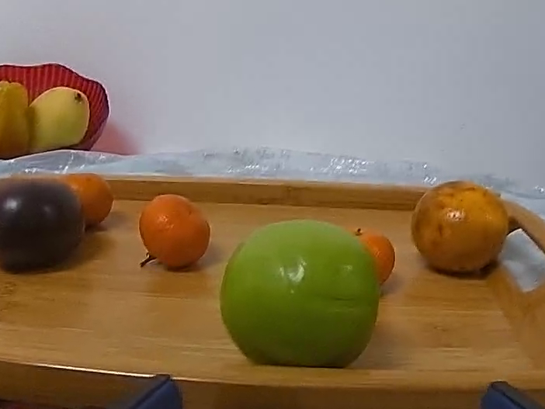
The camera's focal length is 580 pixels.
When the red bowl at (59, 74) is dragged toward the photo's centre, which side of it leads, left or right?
right
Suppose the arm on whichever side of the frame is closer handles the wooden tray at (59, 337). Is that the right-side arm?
no
